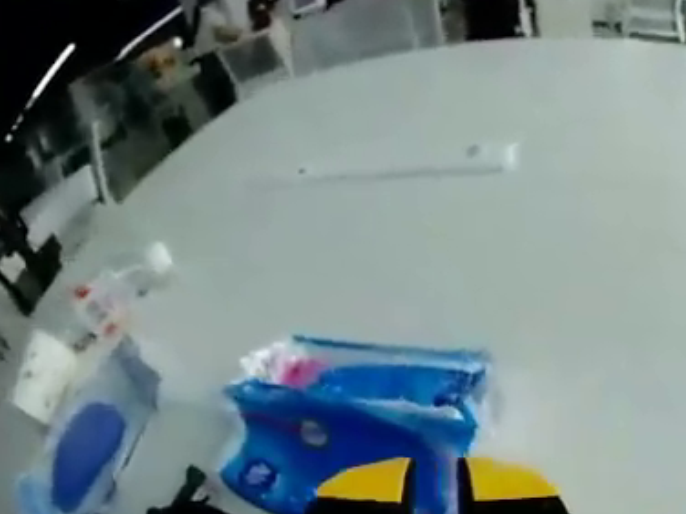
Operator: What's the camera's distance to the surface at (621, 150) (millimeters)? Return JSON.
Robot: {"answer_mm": 298}
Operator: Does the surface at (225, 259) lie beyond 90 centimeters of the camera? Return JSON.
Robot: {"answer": false}
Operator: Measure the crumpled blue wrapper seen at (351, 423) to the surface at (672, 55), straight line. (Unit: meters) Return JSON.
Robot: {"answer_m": 0.860}
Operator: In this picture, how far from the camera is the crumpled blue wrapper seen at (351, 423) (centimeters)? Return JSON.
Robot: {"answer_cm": 16.5}
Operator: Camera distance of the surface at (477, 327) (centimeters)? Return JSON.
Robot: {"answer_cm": 21.8}
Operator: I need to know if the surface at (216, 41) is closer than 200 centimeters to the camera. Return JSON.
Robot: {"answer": false}
